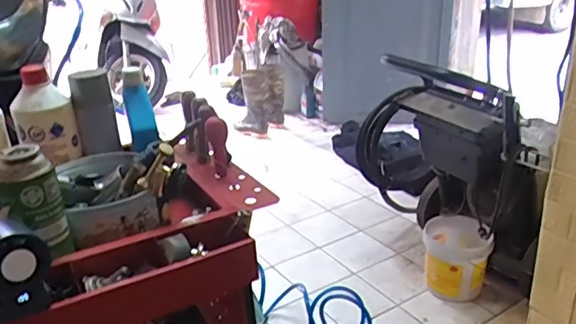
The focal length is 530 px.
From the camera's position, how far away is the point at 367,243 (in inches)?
82.78

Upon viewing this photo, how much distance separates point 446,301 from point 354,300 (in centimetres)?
40.6

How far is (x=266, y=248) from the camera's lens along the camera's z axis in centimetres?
196.6

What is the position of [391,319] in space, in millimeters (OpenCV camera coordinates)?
(312, 473, 1588)

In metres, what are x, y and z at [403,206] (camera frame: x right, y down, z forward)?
(0.469, 0.178, 2.137)

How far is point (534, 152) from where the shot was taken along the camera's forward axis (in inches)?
57.54

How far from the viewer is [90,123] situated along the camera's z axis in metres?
0.883

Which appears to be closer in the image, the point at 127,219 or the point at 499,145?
the point at 127,219

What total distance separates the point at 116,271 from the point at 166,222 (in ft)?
0.492

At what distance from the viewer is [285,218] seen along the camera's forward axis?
7.459 ft

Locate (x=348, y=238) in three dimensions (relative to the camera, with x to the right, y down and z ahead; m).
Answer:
(0.244, 0.309, 2.124)

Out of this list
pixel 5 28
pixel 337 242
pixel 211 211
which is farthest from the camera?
pixel 337 242

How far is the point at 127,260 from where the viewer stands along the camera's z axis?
0.650 m

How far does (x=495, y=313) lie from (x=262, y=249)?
81.4cm

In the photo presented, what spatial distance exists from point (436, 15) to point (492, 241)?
54.28 inches

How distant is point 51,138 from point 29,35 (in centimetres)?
89.7

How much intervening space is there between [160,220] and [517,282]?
1434 mm

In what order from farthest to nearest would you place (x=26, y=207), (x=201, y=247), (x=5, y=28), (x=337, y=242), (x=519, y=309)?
(x=337, y=242) > (x=519, y=309) > (x=5, y=28) > (x=201, y=247) > (x=26, y=207)

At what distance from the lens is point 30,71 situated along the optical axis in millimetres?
804

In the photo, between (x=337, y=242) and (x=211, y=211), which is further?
(x=337, y=242)

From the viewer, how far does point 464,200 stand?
178.0 centimetres

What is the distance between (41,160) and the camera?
60.6cm

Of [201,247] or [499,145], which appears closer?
[201,247]
